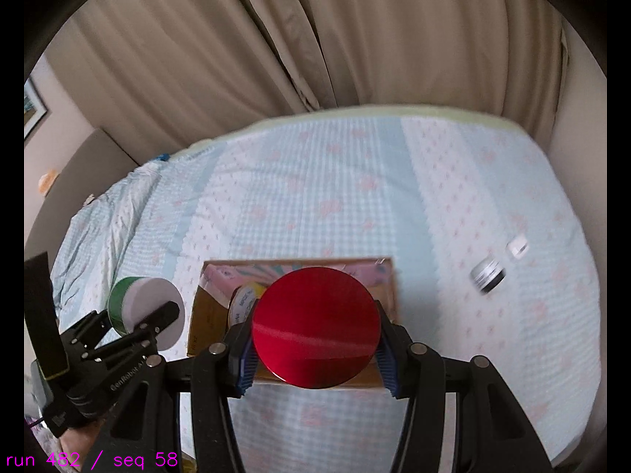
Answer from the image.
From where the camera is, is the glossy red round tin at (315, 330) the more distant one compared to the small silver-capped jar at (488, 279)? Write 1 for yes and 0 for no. 0
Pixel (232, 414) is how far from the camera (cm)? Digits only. 28.2
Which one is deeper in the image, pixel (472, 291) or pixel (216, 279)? pixel (216, 279)
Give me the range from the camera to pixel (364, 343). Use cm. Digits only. 8.2
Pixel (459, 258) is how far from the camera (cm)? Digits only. 31.4
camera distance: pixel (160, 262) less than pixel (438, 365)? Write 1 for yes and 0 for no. 0
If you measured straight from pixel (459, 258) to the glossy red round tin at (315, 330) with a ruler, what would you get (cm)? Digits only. 32.8
